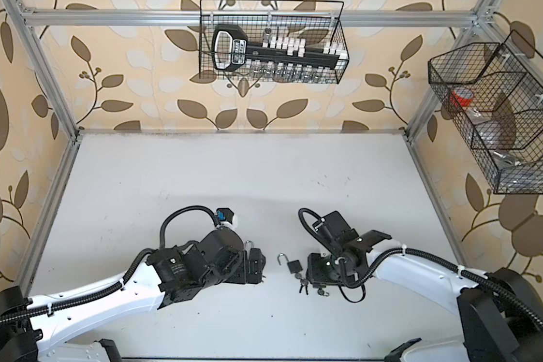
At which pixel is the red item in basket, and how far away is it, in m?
(460, 95), 0.888 m
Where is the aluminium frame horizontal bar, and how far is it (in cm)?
(31, 18), 92.9 cm
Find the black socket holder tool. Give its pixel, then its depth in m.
(290, 58), 0.836 m
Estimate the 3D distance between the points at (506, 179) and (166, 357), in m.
0.772
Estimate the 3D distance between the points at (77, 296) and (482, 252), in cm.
100.4
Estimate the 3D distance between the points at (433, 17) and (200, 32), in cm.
61.7
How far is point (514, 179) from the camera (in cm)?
66.2
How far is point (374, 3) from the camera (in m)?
0.917
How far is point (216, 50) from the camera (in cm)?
87.1
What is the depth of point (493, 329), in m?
0.430
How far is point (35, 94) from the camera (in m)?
1.066
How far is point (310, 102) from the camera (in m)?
1.172
